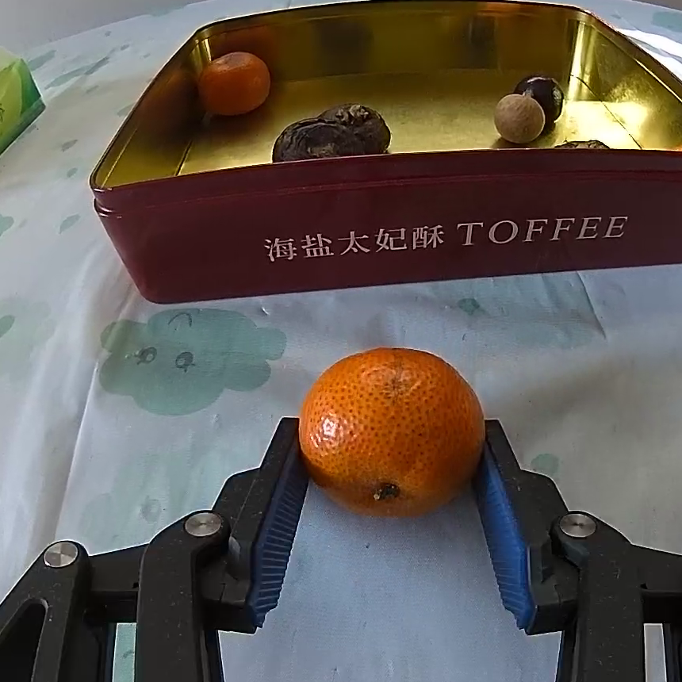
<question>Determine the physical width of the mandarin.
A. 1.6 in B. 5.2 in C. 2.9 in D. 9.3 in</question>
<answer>A</answer>
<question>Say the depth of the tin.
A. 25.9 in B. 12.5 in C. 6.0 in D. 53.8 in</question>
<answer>C</answer>
